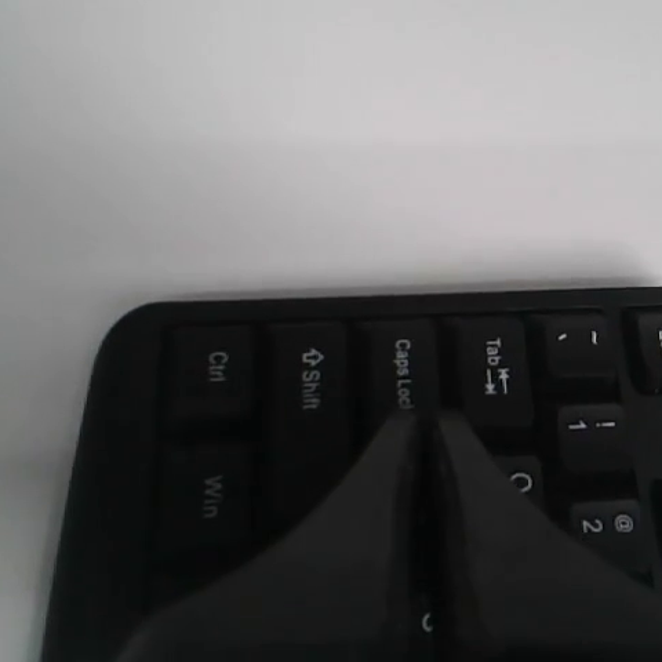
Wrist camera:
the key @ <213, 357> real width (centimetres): 1.6
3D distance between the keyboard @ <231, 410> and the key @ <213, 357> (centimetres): 1.2
